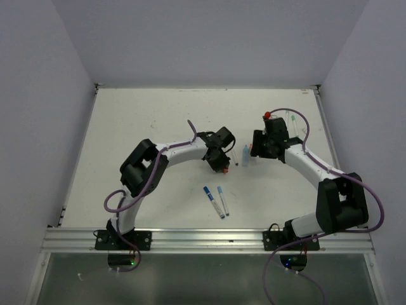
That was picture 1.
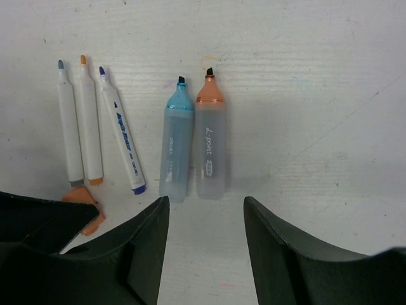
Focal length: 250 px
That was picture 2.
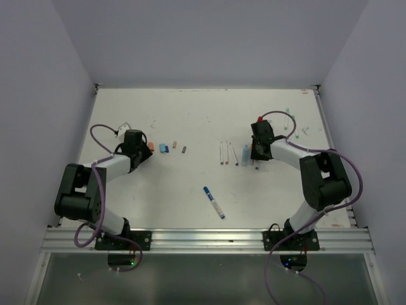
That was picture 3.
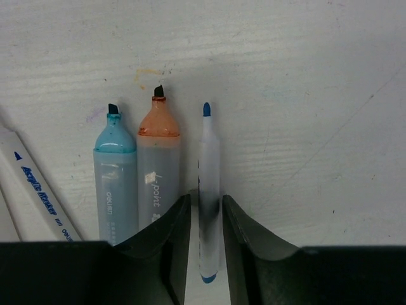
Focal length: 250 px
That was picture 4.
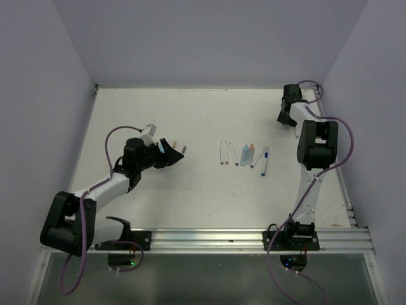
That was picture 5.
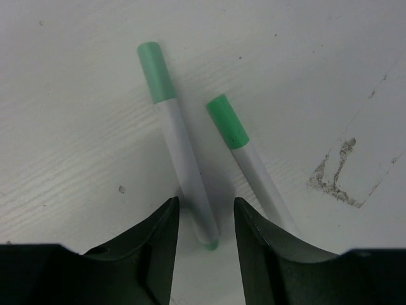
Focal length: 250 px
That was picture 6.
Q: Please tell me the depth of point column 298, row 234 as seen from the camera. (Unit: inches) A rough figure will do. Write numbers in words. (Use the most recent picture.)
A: Six inches.
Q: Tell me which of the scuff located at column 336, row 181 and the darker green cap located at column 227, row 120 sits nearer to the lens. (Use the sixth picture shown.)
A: The darker green cap.
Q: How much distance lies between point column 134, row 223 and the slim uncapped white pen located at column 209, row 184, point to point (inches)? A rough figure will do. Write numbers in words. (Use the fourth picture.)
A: Two inches.
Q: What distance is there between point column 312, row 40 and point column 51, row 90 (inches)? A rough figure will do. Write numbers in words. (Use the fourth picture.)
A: Six inches.
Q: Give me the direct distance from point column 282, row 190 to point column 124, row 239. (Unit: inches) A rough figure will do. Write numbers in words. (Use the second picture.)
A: Six inches.
